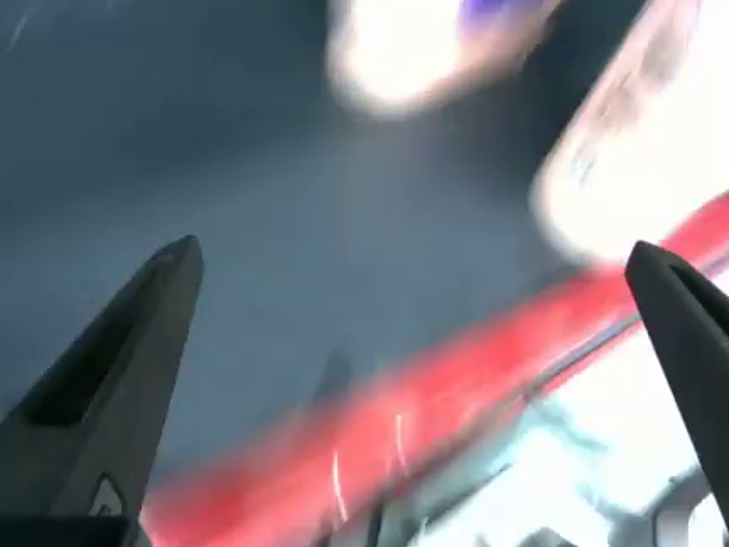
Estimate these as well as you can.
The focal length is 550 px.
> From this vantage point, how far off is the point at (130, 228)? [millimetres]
291 mm
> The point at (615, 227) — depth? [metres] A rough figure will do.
0.30 m
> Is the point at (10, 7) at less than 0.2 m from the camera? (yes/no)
No
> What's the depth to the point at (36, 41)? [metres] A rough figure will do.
0.34 m
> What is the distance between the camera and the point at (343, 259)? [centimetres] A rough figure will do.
30 cm
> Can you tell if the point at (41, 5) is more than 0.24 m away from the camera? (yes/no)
Yes
